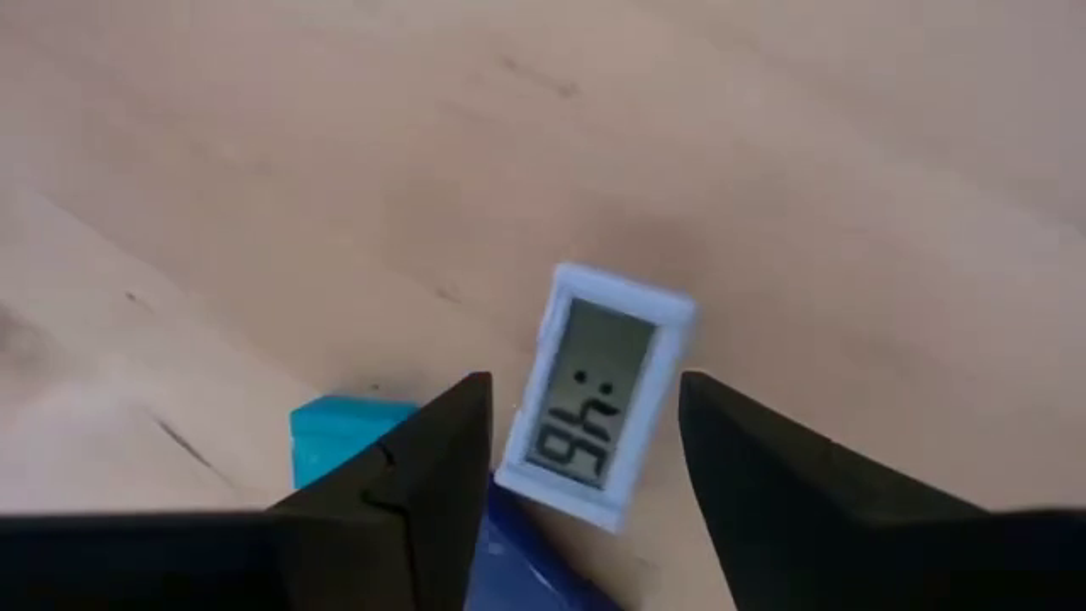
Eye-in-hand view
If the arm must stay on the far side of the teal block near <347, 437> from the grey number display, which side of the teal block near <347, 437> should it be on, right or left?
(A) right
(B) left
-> B
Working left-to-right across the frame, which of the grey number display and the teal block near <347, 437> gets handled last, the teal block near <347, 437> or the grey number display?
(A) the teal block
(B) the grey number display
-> B
